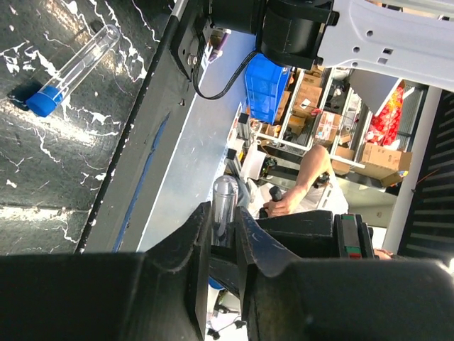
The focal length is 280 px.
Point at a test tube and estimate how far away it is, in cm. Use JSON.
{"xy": [62, 84], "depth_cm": 17.8}
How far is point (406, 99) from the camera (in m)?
3.691
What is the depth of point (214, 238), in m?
0.145
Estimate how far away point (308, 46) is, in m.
0.295
